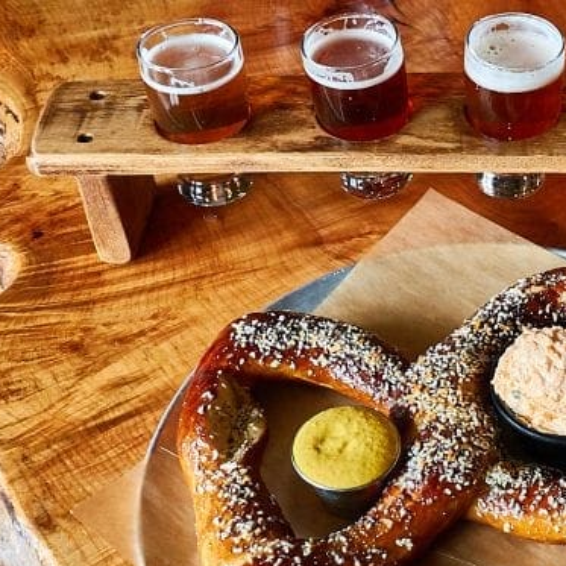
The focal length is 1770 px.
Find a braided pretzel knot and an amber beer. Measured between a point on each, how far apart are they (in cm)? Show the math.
Braided pretzel knot: pixel (442, 495), depth ≈ 89.5 cm
Amber beer: pixel (357, 76), depth ≈ 99.2 cm
Offset across the image ≈ 23.3 cm
Depth offset = 99.2 - 89.5 = 9.7 cm
Distance = √(offset across the image² + depth offset²) = √(23.3² + 9.7²) = 25.2 cm
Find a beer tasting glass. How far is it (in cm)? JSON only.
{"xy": [198, 96], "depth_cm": 99.5}
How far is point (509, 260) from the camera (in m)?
1.030
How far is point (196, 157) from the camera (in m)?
1.003
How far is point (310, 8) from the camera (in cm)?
121.0
